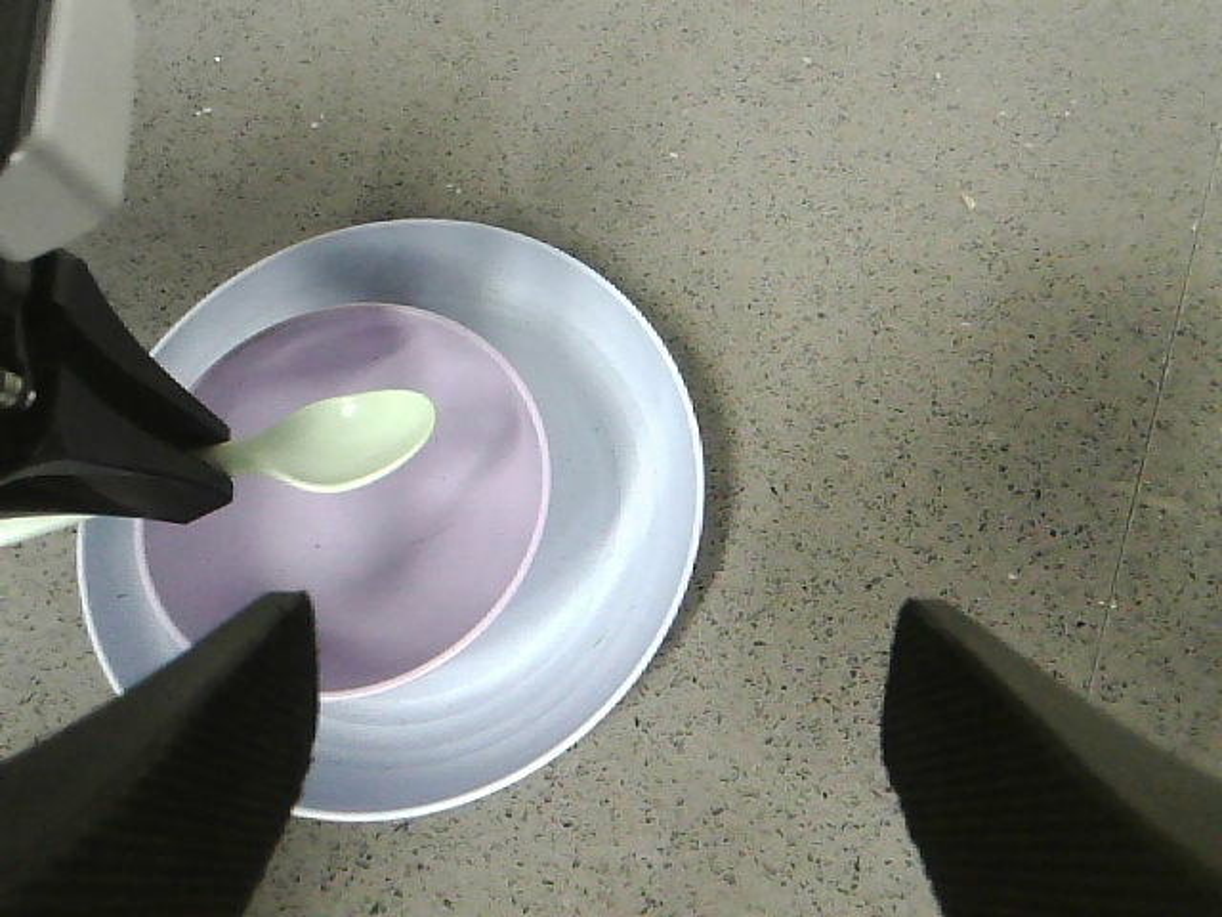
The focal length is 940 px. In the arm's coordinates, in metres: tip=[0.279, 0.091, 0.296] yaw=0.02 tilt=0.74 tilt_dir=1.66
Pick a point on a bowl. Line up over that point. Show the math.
Bowl: at (409, 562)
Going straight down, the gripper lands at: (638, 747)
Error right in the image ~ -0.082 m
Error up in the image ~ 0.063 m
Image right, in the arm's axes = (cos(yaw), sin(yaw)) = (cos(0.02), sin(0.02)) = (1.000, 0.020)
Image up, in the arm's axes = (-sin(yaw), cos(yaw)) = (-0.020, 1.000)
Move = error right * image right + error up * image up = -0.082 * (1.000, 0.020) + 0.063 * (-0.020, 1.000) = (-0.083, 0.061) m
New position = tip + move = (0.279, 0.091) + (-0.083, 0.061) = (0.196, 0.152) m
Length of the move = sqrt((-0.083)**2 + 0.061**2) = 0.103 m
Lined up already (within 0.02 m)? 0.103 >= 0.02, so no
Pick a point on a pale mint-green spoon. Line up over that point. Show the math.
Pale mint-green spoon: at (337, 444)
Going straight down, the gripper lands at: (638, 747)
Error right in the image ~ -0.095 m
Error up in the image ~ 0.089 m
Image right, in the arm's axes = (cos(yaw), sin(yaw)) = (cos(0.02), sin(0.02)) = (1.000, 0.020)
Image up, in the arm's axes = (-sin(yaw), cos(yaw)) = (-0.020, 1.000)
Move = error right * image right + error up * image up = -0.095 * (1.000, 0.020) + 0.089 * (-0.020, 1.000) = (-0.097, 0.087) m
New position = tip + move = (0.279, 0.091) + (-0.097, 0.087) = (0.182, 0.178) m
Length of the move = sqrt((-0.097)**2 + 0.087**2) = 0.130 m
Lined up already (within 0.02 m)? 0.130 >= 0.02, so no
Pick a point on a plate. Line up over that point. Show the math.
Plate: at (426, 746)
Going straight down, the gripper lands at: (638, 747)
Error right in the image ~ -0.069 m
Error up in the image ~ -0.001 m
Image right, in the arm's axes = (cos(yaw), sin(yaw)) = (cos(0.02), sin(0.02)) = (1.000, 0.020)
Image up, in the arm's axes = (-sin(yaw), cos(yaw)) = (-0.020, 1.000)
Move = error right * image right + error up * image up = -0.069 * (1.000, 0.020) + (-0.001) * (-0.020, 1.000) = (-0.069, -0.002) m
New position = tip + move = (0.279, 0.091) + (-0.069, -0.002) = (0.210, 0.089) m
Length of the move = sqrt((-0.069)**2 + (-0.002)**2) = 0.069 m
Lined up already (within 0.02 m)? 0.069 >= 0.02, so no
